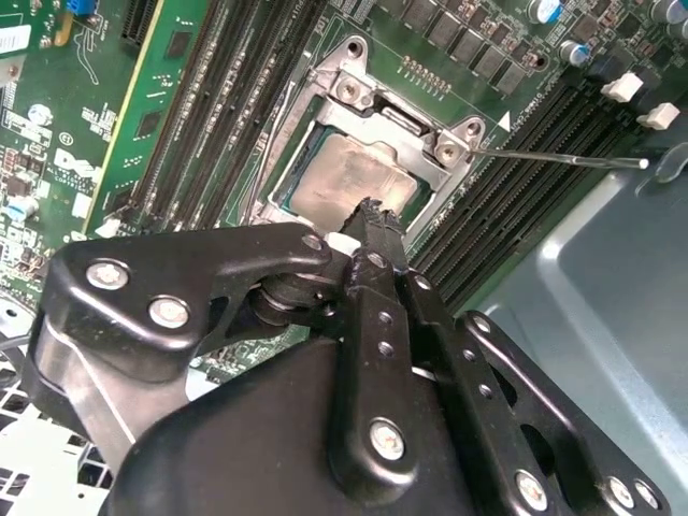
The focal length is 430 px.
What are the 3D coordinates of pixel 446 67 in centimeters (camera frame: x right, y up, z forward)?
(3.9, 7.0, 15.7)

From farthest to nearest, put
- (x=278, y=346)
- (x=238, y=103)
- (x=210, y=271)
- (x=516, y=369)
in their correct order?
(x=278, y=346), (x=238, y=103), (x=516, y=369), (x=210, y=271)

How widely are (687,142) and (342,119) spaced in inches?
5.06

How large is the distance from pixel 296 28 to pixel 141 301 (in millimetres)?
119

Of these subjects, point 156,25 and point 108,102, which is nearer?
point 156,25

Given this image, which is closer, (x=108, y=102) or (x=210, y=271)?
(x=210, y=271)

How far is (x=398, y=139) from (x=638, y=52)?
0.09m

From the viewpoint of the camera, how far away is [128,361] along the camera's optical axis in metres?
0.07

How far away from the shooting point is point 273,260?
0.10 metres

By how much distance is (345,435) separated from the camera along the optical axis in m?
0.06

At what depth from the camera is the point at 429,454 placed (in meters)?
0.07

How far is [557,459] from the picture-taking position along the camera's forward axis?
0.09 meters

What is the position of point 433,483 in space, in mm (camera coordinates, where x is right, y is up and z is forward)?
(15, -36, 67)

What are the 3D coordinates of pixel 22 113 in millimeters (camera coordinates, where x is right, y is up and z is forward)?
(-125, 56, 164)

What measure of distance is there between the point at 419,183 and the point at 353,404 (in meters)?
0.13

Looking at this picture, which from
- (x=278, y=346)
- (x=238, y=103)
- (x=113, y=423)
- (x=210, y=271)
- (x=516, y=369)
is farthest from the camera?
(x=278, y=346)

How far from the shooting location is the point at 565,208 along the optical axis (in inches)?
7.51

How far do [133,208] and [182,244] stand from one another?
0.11 m

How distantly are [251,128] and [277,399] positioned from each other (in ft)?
0.41

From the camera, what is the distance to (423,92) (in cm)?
16.2

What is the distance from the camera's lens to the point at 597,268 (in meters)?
0.17

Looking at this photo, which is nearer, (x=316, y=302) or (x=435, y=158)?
(x=316, y=302)

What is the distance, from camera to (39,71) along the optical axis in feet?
0.51
